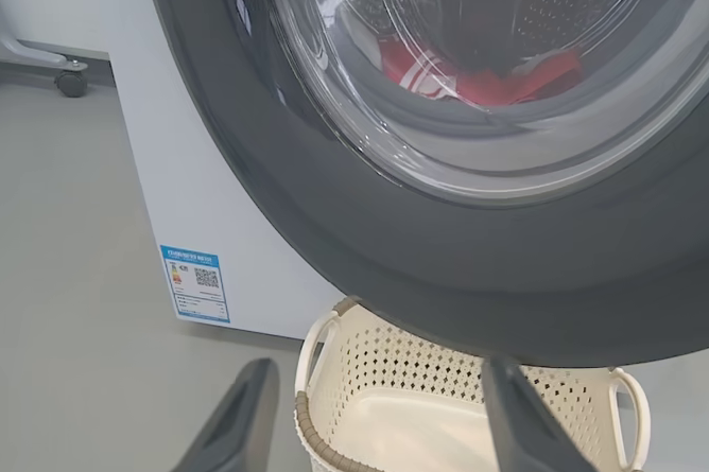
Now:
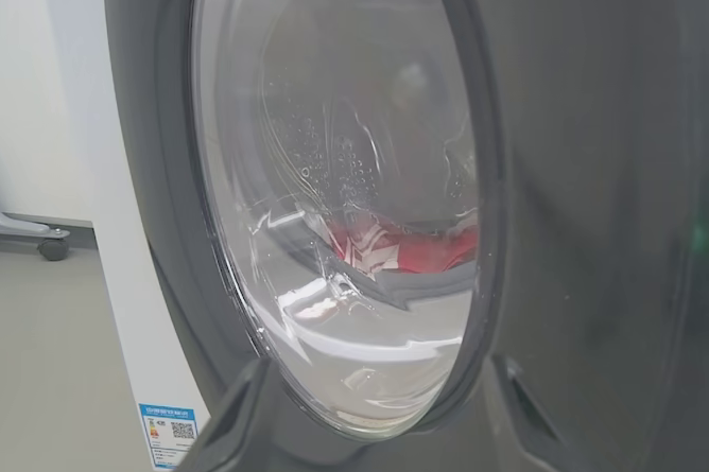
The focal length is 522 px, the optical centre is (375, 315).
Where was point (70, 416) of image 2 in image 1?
[92, 259]
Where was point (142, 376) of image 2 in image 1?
[164, 216]
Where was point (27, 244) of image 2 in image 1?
[43, 77]
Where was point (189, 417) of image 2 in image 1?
[213, 264]
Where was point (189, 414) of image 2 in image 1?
[213, 260]
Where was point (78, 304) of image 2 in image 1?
[98, 145]
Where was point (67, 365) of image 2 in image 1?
[88, 207]
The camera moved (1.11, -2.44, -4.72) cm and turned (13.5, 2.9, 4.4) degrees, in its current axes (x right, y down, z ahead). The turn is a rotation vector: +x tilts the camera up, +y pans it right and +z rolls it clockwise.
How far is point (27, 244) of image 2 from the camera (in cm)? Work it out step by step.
In image 1: (43, 77)
Lens distortion: too large to triangulate
Depth ~ 108.7 cm
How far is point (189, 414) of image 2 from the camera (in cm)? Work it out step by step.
In image 1: (213, 260)
Lens distortion: small
Corrected for the turn = (213, 260) rotated by (-13.5, -2.9, -4.4) degrees = (183, 398)
Disparity in y = 398 - 414 = -16 px
Pixels from centre = 398 - 315 = 83 px
Depth = (focal length * move down - pixels from centre * move ahead) / disparity = (522 * (-2.44) - 83 * (-4.72)) / (-16) = (-1273.68 - (-391.76)) / (-16) = -881.92 / (-16) = 55.1 cm
